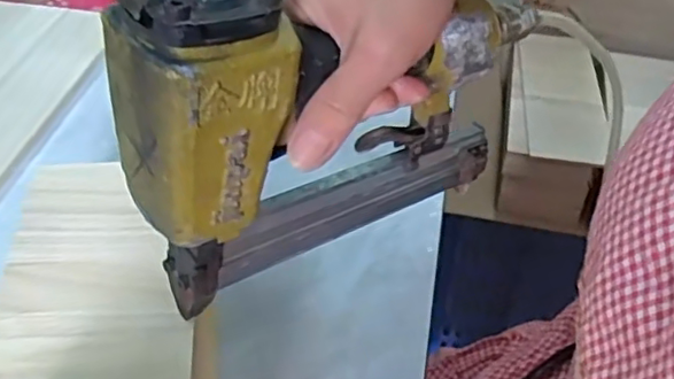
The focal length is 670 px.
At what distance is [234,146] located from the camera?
253 millimetres

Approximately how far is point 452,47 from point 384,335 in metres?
0.178

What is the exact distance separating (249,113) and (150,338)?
0.143m

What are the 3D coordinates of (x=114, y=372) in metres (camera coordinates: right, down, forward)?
(-0.104, 0.085, 0.320)

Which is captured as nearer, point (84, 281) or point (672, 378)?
point (672, 378)

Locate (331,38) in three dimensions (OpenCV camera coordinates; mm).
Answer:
(-2, -64, 284)

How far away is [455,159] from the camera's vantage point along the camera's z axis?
1.345ft

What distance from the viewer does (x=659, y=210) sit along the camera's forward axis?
0.185m

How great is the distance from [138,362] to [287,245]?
0.293 feet

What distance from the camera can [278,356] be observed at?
1.294ft

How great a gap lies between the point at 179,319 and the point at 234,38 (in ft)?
0.541

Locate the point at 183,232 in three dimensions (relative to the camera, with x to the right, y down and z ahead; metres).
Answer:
(-0.061, 0.017, 0.271)

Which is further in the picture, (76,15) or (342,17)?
(76,15)

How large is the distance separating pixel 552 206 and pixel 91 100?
0.549 m

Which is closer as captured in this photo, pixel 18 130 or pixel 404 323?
pixel 404 323

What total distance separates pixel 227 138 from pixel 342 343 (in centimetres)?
19.2

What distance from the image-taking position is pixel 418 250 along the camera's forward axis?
1.491 feet

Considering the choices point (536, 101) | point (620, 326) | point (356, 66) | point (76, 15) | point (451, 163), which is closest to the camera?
point (620, 326)

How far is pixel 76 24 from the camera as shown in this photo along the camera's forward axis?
0.628 metres

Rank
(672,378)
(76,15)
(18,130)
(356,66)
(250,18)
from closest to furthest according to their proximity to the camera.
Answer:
(672,378)
(250,18)
(356,66)
(18,130)
(76,15)

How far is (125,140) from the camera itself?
26.5 centimetres

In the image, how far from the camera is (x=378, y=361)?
0.396m

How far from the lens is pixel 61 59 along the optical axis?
59.2cm
